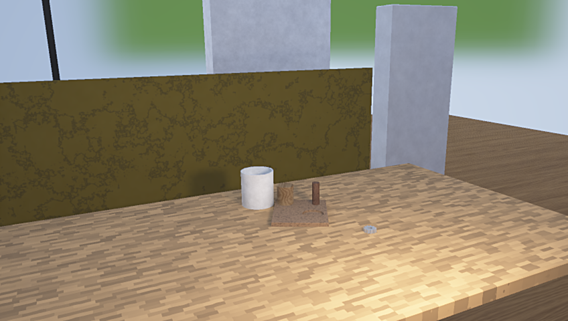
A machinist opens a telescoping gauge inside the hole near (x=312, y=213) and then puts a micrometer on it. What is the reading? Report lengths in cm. 5.3 centimetres.
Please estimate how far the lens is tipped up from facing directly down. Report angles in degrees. 76°.
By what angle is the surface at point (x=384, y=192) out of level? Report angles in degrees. 0°.
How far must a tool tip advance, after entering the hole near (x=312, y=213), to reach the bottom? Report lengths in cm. 0.6 centimetres.
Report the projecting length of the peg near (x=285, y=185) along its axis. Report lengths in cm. 4.9 centimetres.
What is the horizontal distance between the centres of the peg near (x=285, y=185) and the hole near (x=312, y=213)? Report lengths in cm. 10.6 centimetres.
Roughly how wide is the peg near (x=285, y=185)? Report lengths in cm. 4.4 centimetres.
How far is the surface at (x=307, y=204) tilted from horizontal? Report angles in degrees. 0°.
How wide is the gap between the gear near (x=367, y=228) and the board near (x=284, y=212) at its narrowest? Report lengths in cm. 8.1 centimetres.
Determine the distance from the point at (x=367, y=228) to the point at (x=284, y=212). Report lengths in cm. 21.6 centimetres.
